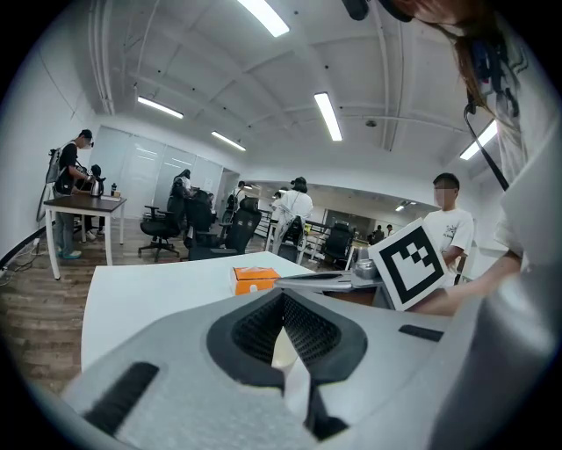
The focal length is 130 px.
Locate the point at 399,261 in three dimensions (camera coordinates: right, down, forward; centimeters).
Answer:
(10.2, 3.2, 9.0)

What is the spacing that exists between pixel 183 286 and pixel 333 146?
14.579 ft

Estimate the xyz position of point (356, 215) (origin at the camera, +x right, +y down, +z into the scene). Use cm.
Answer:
(264.7, -30.3, 428.6)

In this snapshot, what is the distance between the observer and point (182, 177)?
2571mm

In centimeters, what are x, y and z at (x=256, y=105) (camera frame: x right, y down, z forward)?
(-66.1, -320.9, 282.0)

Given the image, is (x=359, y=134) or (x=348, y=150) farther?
(x=348, y=150)

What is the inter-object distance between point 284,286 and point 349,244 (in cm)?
349.5

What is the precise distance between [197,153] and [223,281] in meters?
4.976

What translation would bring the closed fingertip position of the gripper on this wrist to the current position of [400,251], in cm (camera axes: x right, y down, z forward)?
(9.6, -2.9, -1.8)

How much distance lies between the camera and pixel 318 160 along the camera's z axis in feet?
12.302

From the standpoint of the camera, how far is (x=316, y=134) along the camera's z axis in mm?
3563

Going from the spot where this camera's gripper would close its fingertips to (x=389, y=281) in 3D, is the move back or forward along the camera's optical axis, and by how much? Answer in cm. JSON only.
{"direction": "back", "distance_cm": 2.1}

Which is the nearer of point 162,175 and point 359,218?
point 162,175

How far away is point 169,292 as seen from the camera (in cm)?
29.8

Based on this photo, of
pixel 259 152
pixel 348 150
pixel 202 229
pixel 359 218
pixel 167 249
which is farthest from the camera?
pixel 259 152

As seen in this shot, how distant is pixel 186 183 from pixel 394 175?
16.544 ft

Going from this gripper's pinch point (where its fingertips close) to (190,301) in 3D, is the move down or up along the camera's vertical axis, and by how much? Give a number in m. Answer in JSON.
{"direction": "down", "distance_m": 0.166}

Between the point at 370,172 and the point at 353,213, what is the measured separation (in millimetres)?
1677

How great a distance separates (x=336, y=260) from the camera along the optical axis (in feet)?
10.641

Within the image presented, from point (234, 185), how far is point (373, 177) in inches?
206.62

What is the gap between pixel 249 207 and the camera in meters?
1.358

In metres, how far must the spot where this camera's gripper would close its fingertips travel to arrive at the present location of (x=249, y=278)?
0.308

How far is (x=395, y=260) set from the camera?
9.2 centimetres

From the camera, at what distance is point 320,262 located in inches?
134.11

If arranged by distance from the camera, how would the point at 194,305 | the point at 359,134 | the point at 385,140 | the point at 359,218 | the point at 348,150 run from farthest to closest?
the point at 359,218
the point at 348,150
the point at 359,134
the point at 385,140
the point at 194,305

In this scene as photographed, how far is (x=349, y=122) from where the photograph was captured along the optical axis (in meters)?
2.545
